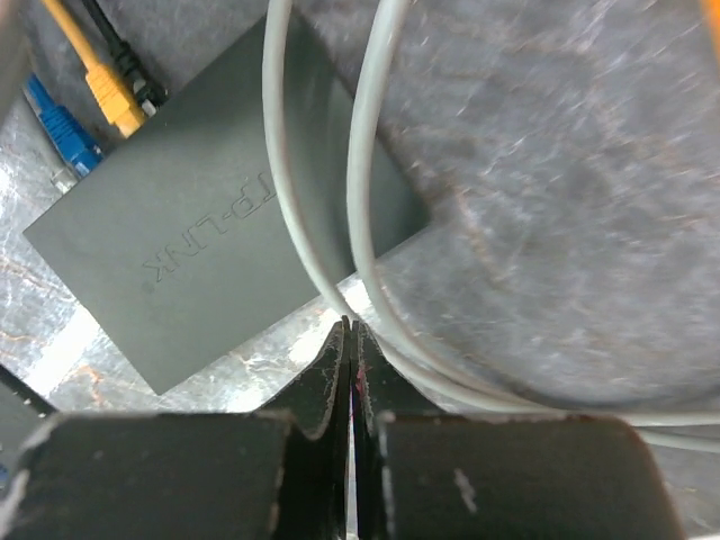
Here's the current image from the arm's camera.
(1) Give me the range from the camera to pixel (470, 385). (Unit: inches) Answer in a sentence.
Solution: The camera sees pixel (470, 385) at a depth of 8.5 inches.
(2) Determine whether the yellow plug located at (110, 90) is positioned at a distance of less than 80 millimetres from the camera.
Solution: No.
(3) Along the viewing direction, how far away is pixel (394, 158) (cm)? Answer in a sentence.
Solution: Pixel (394, 158) lies at roughly 19.1 centimetres from the camera.
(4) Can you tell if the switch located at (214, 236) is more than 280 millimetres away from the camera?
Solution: No.
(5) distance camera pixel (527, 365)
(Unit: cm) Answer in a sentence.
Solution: The camera is separated from pixel (527, 365) by 21.3 centimetres.
